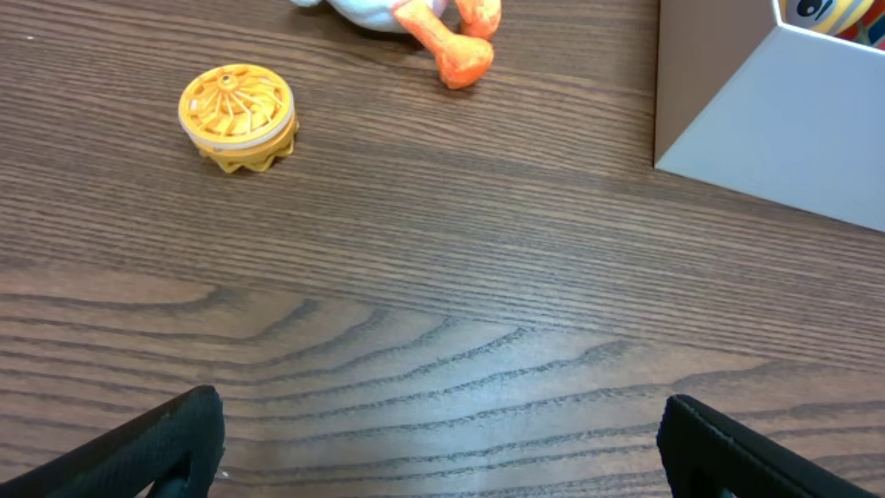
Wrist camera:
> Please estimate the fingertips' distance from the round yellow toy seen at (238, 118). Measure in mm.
169
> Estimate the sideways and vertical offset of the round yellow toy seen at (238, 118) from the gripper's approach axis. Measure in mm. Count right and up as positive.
[-93, 37]
